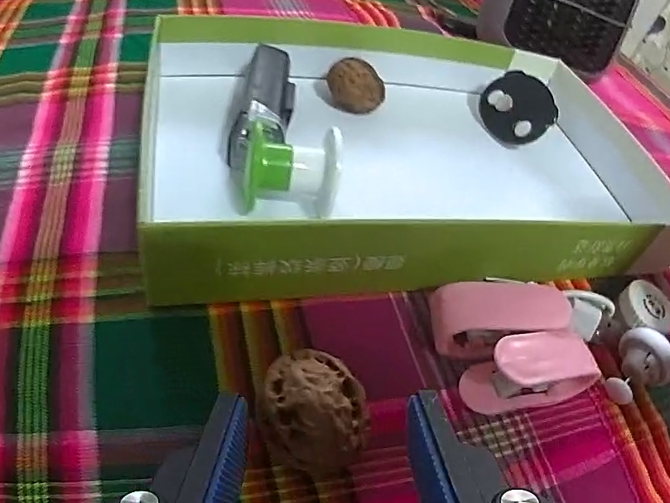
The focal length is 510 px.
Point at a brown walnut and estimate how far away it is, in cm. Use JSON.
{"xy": [315, 408], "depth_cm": 11.8}
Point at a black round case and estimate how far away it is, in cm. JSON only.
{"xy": [518, 108], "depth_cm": 24.9}
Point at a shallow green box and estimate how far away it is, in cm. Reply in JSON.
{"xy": [410, 258], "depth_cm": 15.9}
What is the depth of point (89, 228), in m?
0.168
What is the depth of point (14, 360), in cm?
13.1
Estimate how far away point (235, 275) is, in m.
0.148
